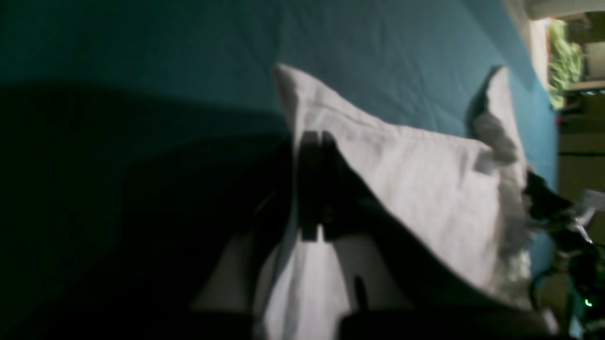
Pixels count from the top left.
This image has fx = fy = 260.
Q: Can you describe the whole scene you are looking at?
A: A pale, crumpled piece of cloth lies on a dark teal surface, with dark shapes in front of it. The view is blurry, and there is some indistinct clutter beyond the surface at the upper right.
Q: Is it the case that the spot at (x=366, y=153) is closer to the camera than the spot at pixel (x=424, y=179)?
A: yes
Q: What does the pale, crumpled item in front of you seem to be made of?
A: Fabric.
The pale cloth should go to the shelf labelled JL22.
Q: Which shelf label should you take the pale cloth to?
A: The pale cloth should go to the shelf labelled JL22.
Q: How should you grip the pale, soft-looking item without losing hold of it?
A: Pinch a fold or edge gently.
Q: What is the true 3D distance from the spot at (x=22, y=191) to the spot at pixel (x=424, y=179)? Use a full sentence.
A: Taking depth into account, the spot at (x=22, y=191) and the spot at pixel (x=424, y=179) are 10.3 in apart.
